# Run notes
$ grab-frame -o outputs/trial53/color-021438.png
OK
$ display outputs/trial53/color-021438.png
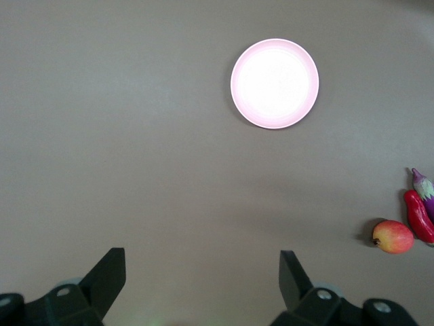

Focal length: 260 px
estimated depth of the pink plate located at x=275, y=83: 24.1 inches
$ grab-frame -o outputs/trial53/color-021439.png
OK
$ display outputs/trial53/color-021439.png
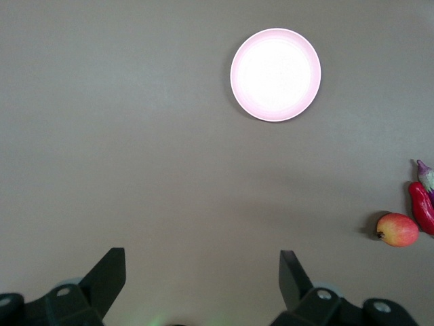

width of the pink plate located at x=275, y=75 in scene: 7.9 inches
